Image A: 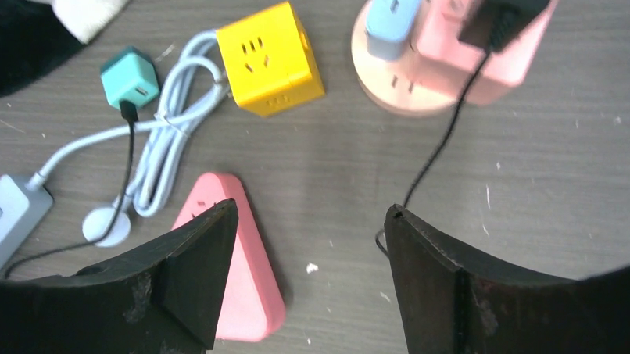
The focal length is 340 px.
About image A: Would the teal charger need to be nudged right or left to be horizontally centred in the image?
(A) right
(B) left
(A)
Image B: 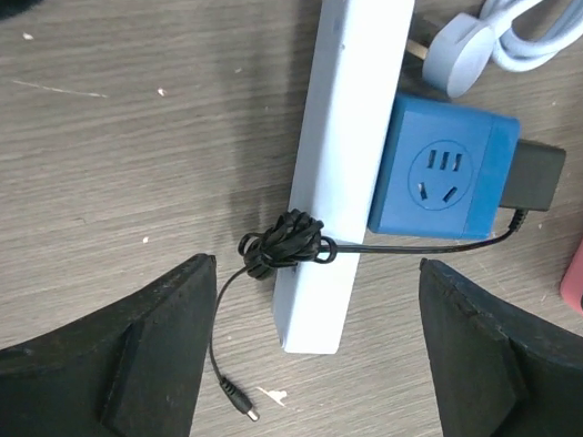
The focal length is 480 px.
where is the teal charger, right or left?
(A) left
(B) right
(B)
